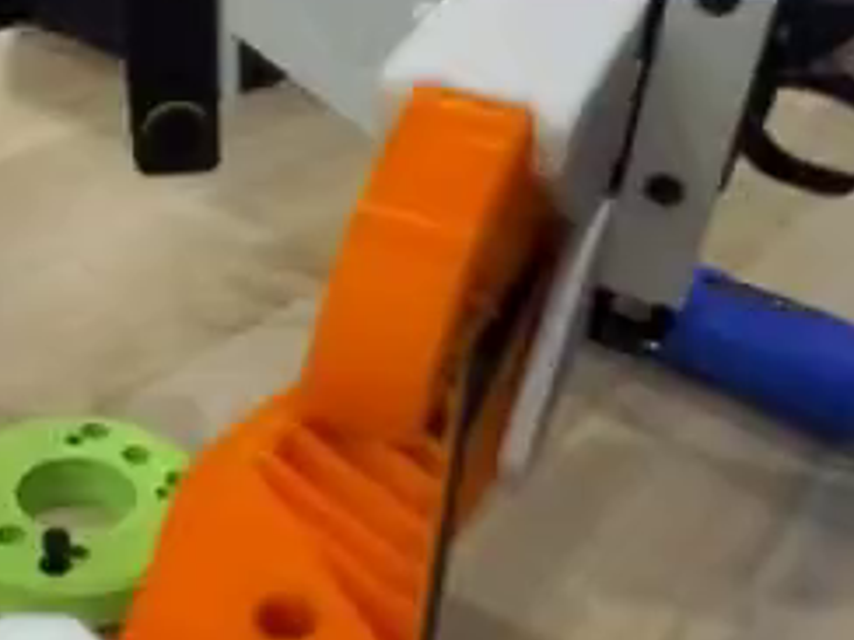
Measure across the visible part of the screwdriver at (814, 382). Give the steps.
Real span ≈ 4.5 cm
Edge pixels: (796, 423), (843, 322)
Apparent span = √((843 - 796)² + (423 - 322)²) = 111 px
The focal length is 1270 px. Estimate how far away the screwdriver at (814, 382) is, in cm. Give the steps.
Depth = focal length · real span / apparent span = 1270 · 4.5 / 111 = 51.5 cm
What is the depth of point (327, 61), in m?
0.319
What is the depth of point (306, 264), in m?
0.596
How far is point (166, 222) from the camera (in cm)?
60.9
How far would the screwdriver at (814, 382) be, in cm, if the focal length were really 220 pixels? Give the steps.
Depth = focal length · real span / apparent span = 220 · 4.5 / 111 = 8.9 cm
